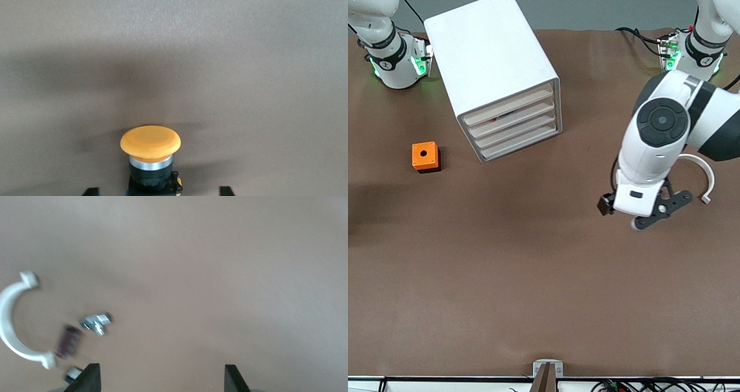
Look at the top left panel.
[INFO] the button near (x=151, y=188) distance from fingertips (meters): 0.023
